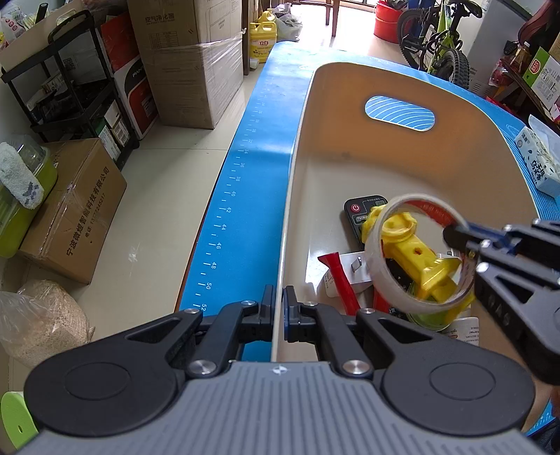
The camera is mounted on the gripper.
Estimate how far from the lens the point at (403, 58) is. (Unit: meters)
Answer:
1.440 m
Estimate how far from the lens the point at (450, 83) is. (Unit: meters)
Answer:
0.430 m
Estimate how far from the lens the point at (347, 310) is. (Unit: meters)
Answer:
0.167 m
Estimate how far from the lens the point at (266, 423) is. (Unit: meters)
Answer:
0.041 m
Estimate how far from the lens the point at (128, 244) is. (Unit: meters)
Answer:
0.689 m
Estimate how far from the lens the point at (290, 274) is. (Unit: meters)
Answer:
0.208 m
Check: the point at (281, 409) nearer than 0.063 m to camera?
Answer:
yes
